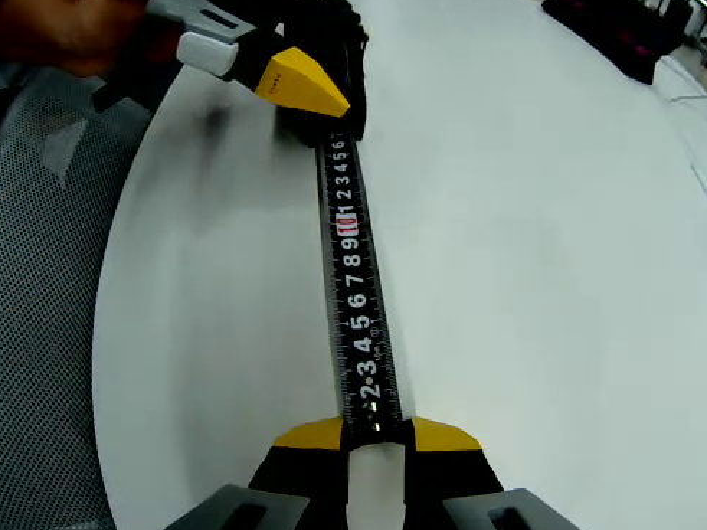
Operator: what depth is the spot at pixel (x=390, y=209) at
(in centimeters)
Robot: 16.4 cm
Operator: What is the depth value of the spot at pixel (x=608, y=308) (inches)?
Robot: 5.0 in
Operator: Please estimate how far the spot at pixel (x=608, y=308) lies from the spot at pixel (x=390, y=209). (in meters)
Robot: 0.140 m
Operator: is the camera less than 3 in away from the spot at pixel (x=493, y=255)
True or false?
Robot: false
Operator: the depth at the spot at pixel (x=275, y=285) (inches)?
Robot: 6.1 in
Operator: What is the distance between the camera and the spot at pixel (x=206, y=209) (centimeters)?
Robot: 18.3 cm
